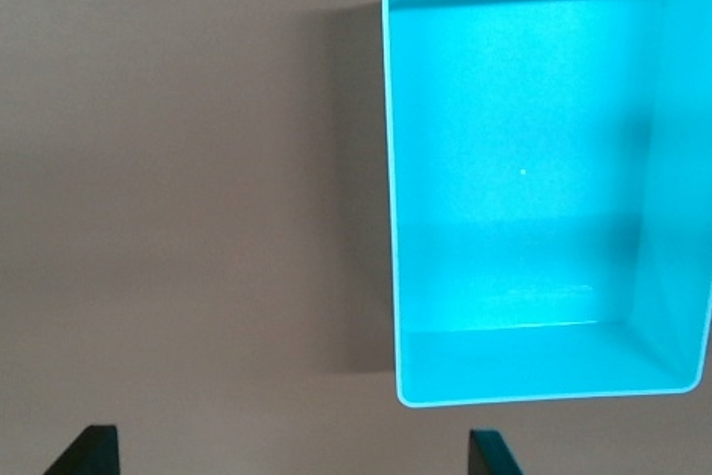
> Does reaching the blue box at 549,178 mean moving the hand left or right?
right
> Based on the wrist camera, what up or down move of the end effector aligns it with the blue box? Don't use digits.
up six centimetres
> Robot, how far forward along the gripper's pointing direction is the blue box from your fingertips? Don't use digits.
thirty-five centimetres
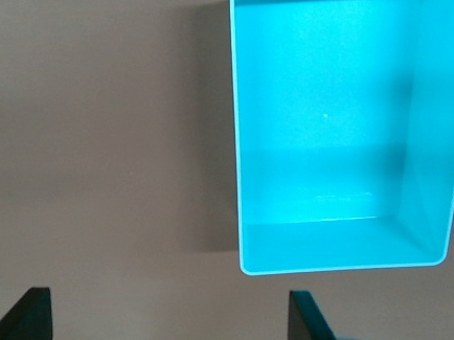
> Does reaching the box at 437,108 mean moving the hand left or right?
right
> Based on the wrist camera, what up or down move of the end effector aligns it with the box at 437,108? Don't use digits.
up eight centimetres
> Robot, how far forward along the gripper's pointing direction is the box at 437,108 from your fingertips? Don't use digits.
twenty-nine centimetres
